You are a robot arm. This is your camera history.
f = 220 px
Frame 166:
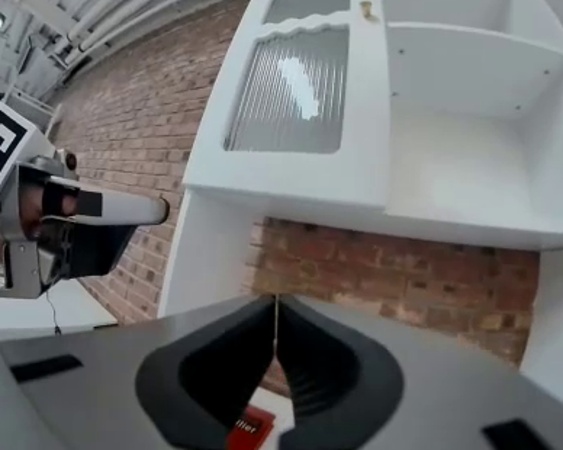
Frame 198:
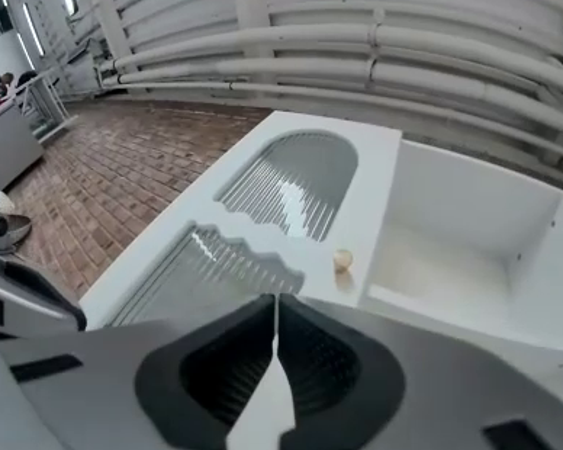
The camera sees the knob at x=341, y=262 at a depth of 23 cm.
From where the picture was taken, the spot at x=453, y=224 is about 45 cm away.
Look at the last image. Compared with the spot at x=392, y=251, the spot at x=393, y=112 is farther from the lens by 43 cm.
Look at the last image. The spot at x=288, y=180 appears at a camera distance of 35 cm.
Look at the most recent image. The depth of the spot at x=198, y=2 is 110 cm.
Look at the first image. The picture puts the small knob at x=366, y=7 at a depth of 24 cm.
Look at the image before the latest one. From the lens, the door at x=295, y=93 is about 29 cm away.
